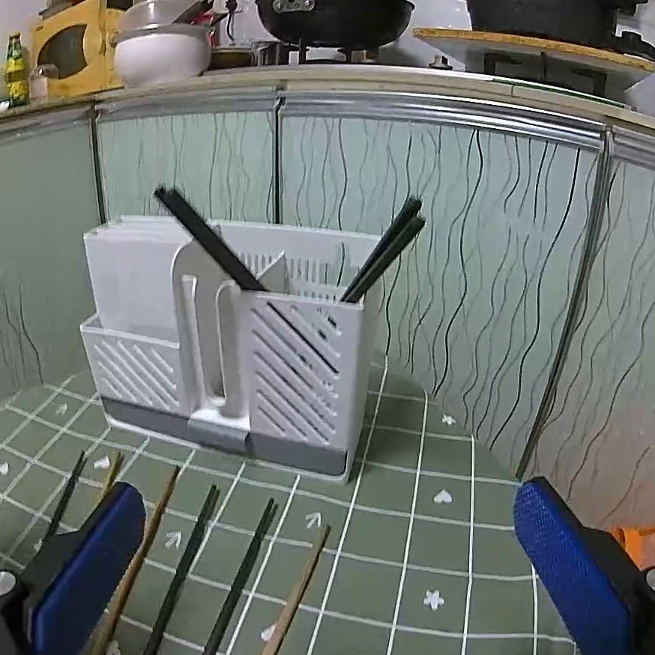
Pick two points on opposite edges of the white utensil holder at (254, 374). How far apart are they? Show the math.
True size ≈ 18.3 cm
Opposite edges: (213, 446), (238, 223)
Apparent size = √((238 − 213)² + (446 − 223)²) = 224 px
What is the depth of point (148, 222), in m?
0.356
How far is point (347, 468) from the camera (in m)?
0.360
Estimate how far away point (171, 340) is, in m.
0.356
